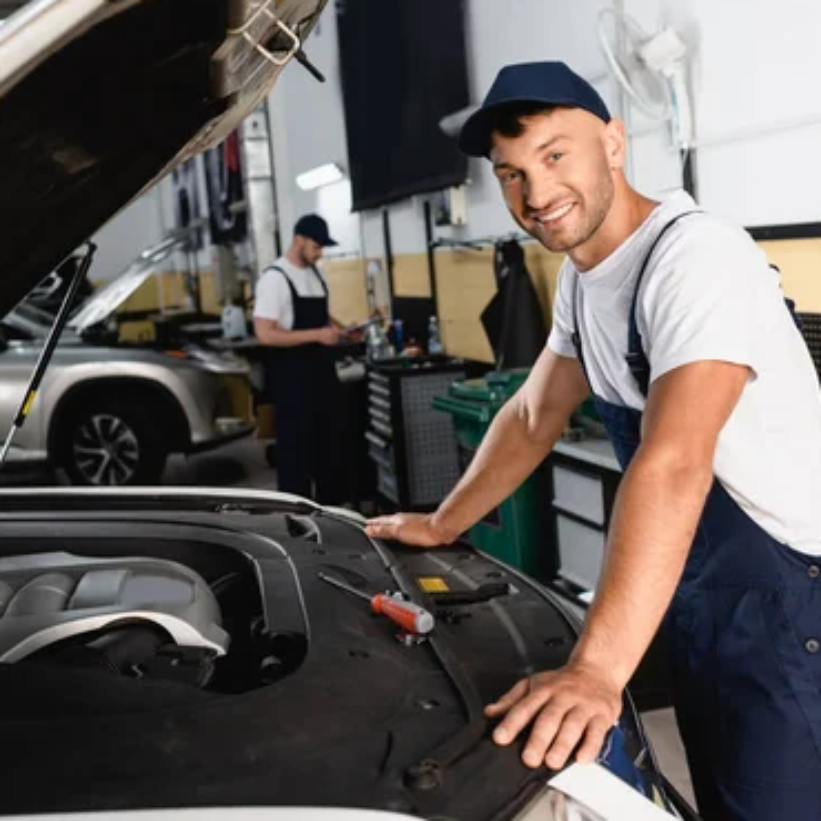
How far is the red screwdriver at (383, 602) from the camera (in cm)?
151.8
